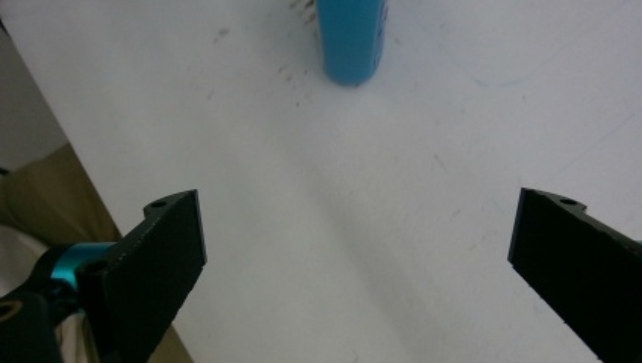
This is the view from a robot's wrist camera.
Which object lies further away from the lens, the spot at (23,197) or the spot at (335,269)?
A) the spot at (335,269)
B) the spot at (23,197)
B

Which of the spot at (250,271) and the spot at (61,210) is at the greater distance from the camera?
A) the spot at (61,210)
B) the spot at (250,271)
A

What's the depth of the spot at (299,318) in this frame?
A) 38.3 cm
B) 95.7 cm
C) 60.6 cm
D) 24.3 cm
D

